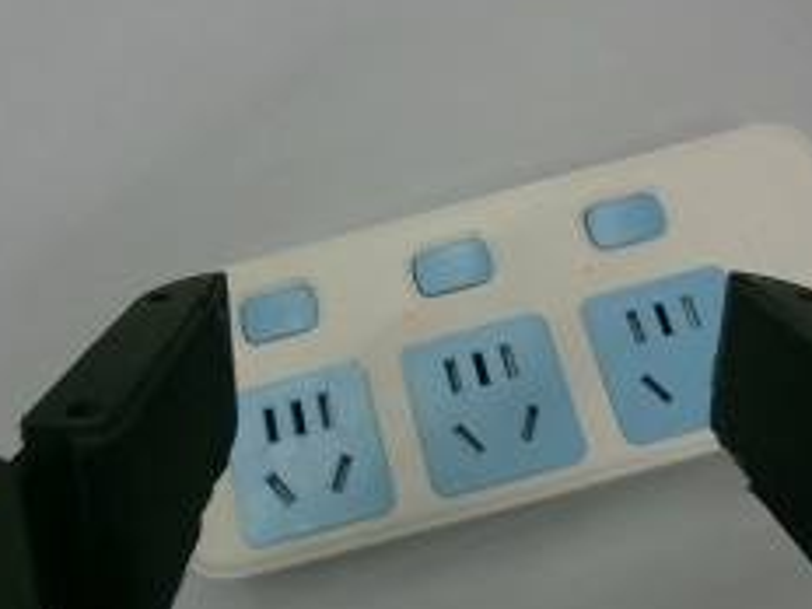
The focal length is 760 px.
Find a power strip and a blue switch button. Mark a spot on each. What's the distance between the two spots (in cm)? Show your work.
Power strip: pixel (474, 344), depth: about 17.1 cm
Blue switch button: pixel (624, 222), depth: about 17.7 cm
Gap across the image: about 4.5 cm
Depth gap = 17.7 - 17.1 = 0.6 cm
Total distance = sqrt(gap across the image^2 + depth gap^2) = sqrt(4.5^2 + 0.6^2) = 4.5 cm
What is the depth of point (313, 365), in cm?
17.4
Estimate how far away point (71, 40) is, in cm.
24.8
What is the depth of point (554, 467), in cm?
16.1
